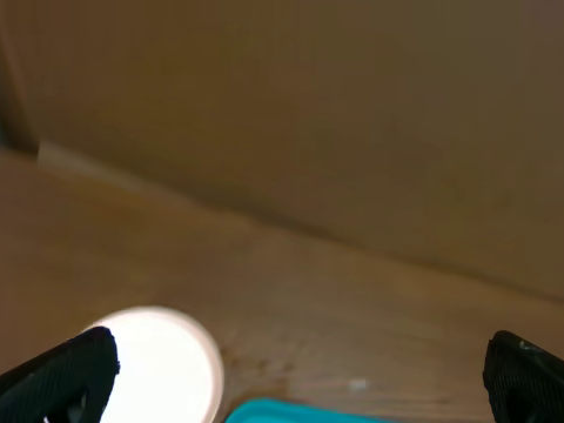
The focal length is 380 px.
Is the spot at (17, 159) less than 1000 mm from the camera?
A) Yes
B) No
A)
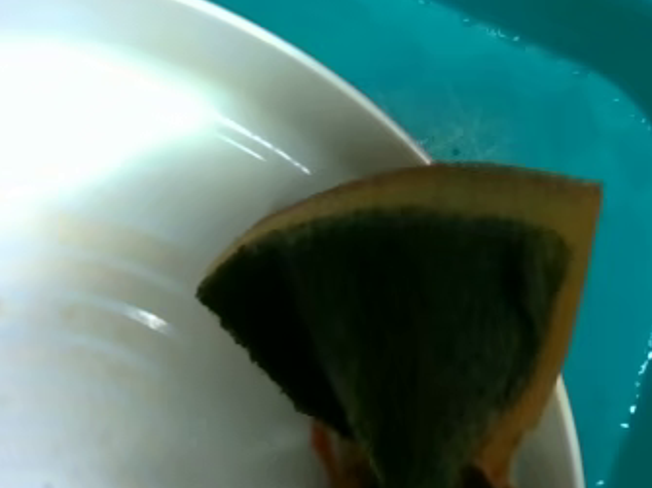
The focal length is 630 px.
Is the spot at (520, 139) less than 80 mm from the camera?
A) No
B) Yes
A)
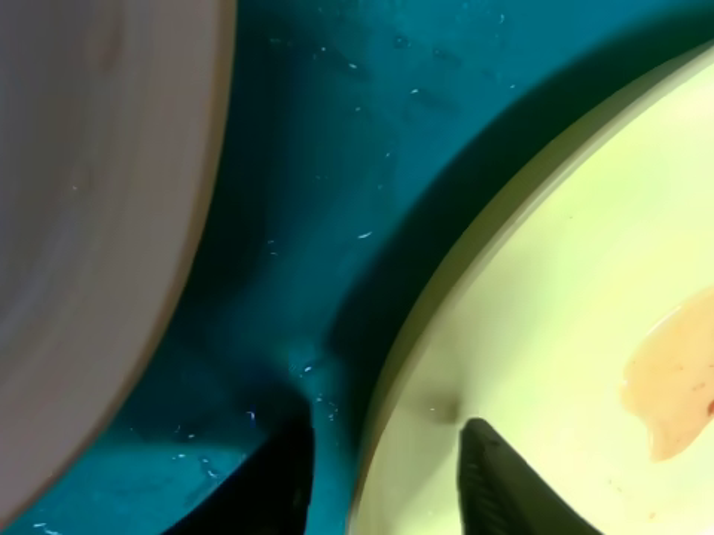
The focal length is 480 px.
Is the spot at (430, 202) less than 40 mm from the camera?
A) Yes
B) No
B)
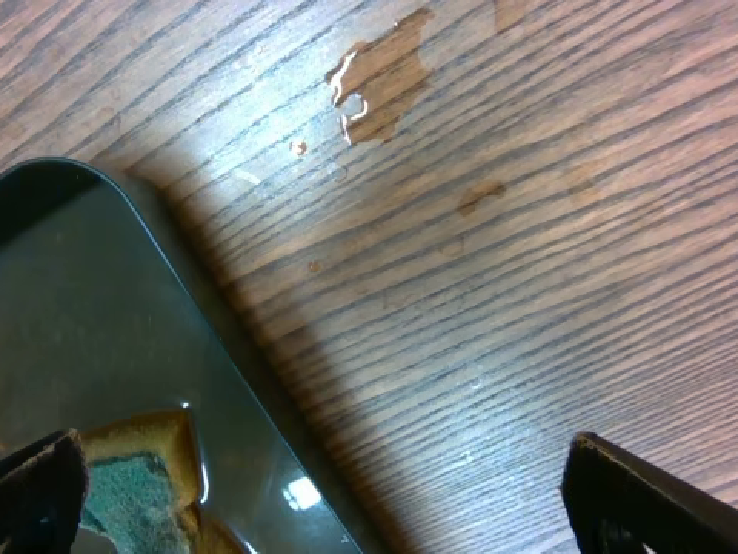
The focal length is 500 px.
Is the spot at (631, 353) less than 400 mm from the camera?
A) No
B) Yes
B)
